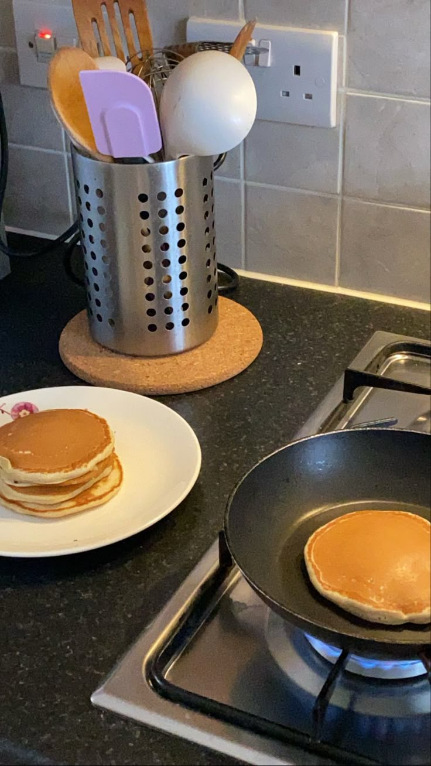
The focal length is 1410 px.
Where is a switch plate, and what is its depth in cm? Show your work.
Location: (286, 70)
Endpoints: (191, 17), (335, 102)
Span in pixels = sqrt((335 - 191)**2 + (102 - 17)**2) = 167 px
Real span ~ 16.1 cm
Depth = focal length * real span / span in pixels = 1410 * 16.1 / 167 = 135.9 cm
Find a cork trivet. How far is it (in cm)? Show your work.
Location: (166, 369)
Endpoints: (67, 366), (261, 346)
Span in pixels = sqrt((261 - 67)**2 + (366 - 346)**2) = 195 px
Real span ~ 18.4 cm
Depth = focal length * real span / span in pixels = 1410 * 18.4 / 195 = 133.0 cm
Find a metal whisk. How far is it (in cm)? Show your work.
Location: (154, 68)
Endpoints: (157, 110), (160, 48)
Span in pixels = sqrt((160 - 157)**2 + (110 - 48)**2) = 62 px
Real span ~ 5.6 cm
Depth = focal length * real span / span in pixels = 1410 * 5.6 / 62 = 127.4 cm
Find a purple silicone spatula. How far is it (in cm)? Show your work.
Location: (121, 113)
Endpoints: (95, 69), (146, 156)
Span in pixels = sqrt((146 - 95)**2 + (156 - 69)**2) = 101 px
Real span ~ 8.3 cm
Depth = focal length * real span / span in pixels = 1410 * 8.3 / 101 = 115.9 cm
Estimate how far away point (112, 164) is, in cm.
123.1
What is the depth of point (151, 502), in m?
1.151
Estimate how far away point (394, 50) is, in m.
1.308
